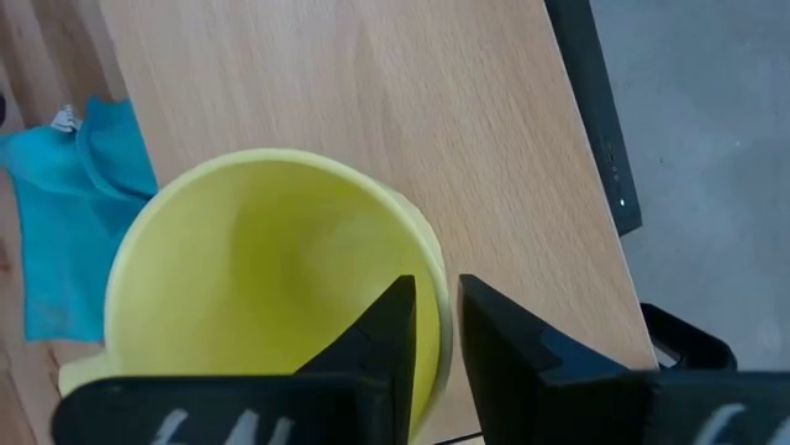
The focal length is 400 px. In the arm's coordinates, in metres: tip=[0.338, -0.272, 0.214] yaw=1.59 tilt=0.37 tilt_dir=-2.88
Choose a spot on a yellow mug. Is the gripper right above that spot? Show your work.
Yellow mug: at (273, 241)
Spot straight below the gripper: (441, 264)
Offset right in the image ≈ -0.059 m
Offset up in the image ≈ 0.012 m
Image right, in the arm's axes = (cos(yaw), sin(yaw)) = (cos(1.59), sin(1.59)) = (-0.019, 1.000)
Image up, in the arm's axes = (-sin(yaw), cos(yaw)) = (-1.000, -0.019)
Move = offset right × image right + offset up × image up = -0.059 × (-0.019, 1.000) + 0.012 × (-1.000, -0.019) = (-0.011, -0.059) m
Target = tip + move = (0.338, -0.272) + (-0.011, -0.059) = (0.327, -0.331) m
Length of the move = √((-0.011)² + (-0.059)²) = 0.060 m
Lined up (within 0.02 m)? 0.060 ≥ 0.02, so no
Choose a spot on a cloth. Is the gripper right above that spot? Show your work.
Cloth: at (80, 172)
Spot straight below the gripper: (441, 264)
Offset right in the image ≈ -0.266 m
Offset up in the image ≈ 0.057 m
Image right, in the arm's axes = (cos(yaw), sin(yaw)) = (cos(1.59), sin(1.59)) = (-0.019, 1.000)
Image up, in the arm's axes = (-sin(yaw), cos(yaw)) = (-1.000, -0.019)
Move = offset right × image right + offset up × image up = -0.266 × (-0.019, 1.000) + 0.057 × (-1.000, -0.019) = (-0.052, -0.267) m
Target = tip + move = (0.338, -0.272) + (-0.052, -0.267) = (0.286, -0.539) m
Length of the move = √((-0.052)² + (-0.267)²) = 0.272 m
Lined up (within 0.02 m)? 0.272 ≥ 0.02, so no
